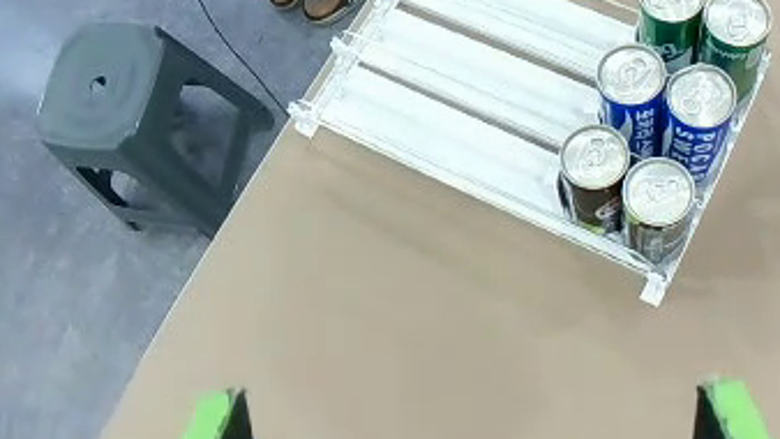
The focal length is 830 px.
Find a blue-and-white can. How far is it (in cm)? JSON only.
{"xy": [628, 72], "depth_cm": 60.4}
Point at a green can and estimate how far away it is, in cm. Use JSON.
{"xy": [737, 15], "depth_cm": 60.6}
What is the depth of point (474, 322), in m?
0.692
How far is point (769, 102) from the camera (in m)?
0.723
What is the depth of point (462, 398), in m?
0.668
